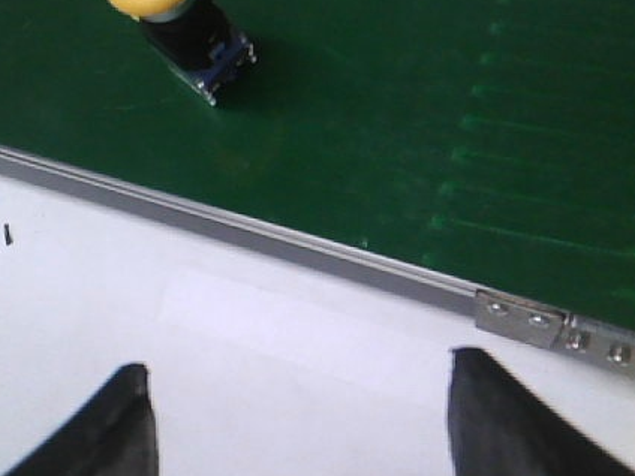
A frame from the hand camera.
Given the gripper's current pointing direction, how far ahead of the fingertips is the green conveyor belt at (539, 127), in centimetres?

19.1 centimetres.

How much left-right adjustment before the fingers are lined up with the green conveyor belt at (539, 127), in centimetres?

From here, 9.4 centimetres to the right.

